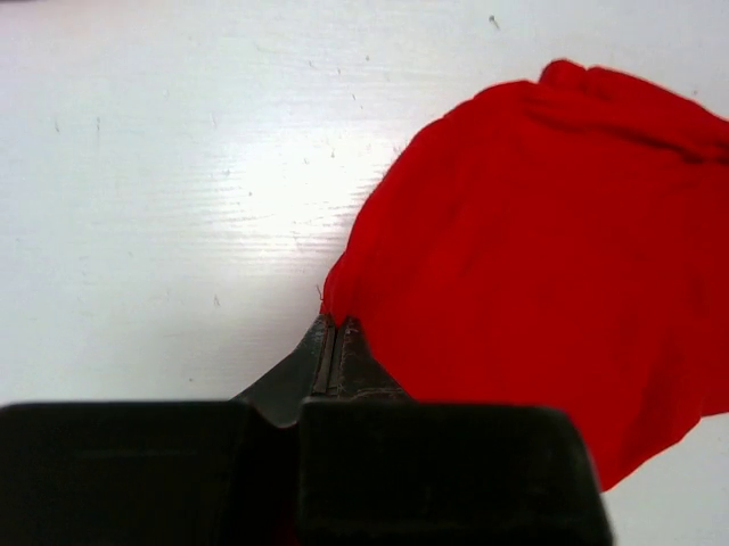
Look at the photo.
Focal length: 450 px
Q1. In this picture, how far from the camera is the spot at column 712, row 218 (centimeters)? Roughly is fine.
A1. 29 centimeters

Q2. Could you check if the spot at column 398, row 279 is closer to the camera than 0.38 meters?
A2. yes

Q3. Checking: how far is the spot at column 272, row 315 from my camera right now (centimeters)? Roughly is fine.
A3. 29 centimeters

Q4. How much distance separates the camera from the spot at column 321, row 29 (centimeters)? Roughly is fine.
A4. 29 centimeters

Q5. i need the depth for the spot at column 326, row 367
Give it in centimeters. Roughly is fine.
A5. 10 centimeters

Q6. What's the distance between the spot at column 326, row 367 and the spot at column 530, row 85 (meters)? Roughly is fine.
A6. 0.26 meters

